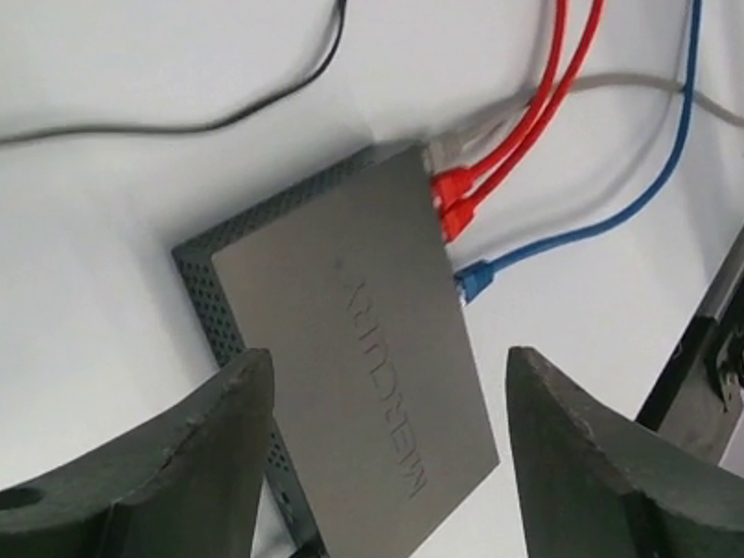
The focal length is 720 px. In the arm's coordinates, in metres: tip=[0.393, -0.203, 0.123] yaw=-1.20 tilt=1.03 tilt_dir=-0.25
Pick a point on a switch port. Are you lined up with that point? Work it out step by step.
Switch port: at (446, 229)
Where the gripper would land if it went straight down: (145, 308)
Error right in the image ≈ 0.136 m
Error up in the image ≈ 0.020 m
Image right, in the arm's axes = (cos(yaw), sin(yaw)) = (cos(-1.20), sin(-1.20)) = (0.362, -0.932)
Image up, in the arm's axes = (-sin(yaw), cos(yaw)) = (0.932, 0.362)
Move = error right × image right + error up × image up = 0.136 × (0.362, -0.932) + 0.020 × (0.932, 0.362) = (0.068, -0.120) m
New position = tip + move = (0.393, -0.203) + (0.068, -0.120) = (0.461, -0.323) m
Distance to move = √(0.068² + (-0.120)²) = 0.138 m
Lined up (within 0.02 m)? 0.138 ≥ 0.02, so no
